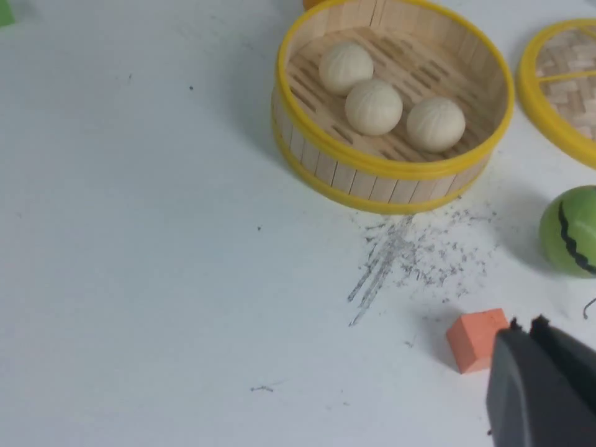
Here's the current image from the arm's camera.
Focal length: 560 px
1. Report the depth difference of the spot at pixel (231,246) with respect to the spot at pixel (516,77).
around -13 cm
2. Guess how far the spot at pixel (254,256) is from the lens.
around 48 cm
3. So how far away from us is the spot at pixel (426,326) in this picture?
around 46 cm
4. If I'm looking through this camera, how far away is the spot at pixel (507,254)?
around 50 cm
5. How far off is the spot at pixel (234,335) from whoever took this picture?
around 44 cm
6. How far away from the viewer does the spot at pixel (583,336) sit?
around 46 cm
